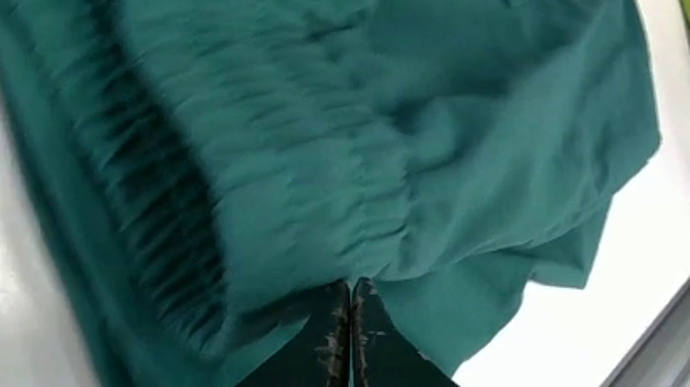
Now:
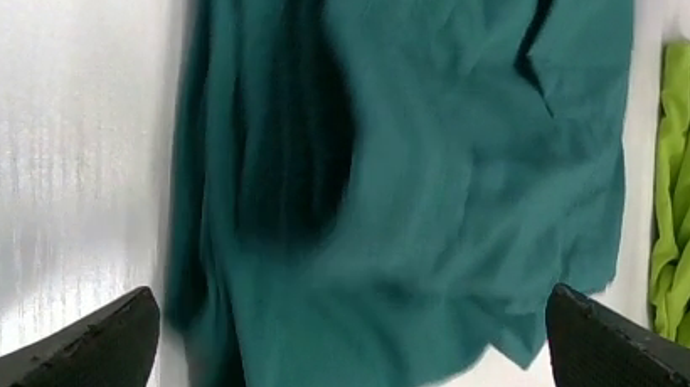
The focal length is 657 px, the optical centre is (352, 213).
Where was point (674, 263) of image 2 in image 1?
out of view
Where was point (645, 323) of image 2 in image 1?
out of view
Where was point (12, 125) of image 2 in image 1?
out of view
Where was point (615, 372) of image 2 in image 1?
on the gripper
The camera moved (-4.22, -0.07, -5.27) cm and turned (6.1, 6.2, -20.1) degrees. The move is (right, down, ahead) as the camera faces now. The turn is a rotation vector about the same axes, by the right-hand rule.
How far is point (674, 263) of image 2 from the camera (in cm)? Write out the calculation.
In image 1: out of view, so can't triangulate
Depth ≈ 53.1 cm
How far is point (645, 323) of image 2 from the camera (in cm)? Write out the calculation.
In image 1: out of view, so can't triangulate
Depth ≈ 53.5 cm
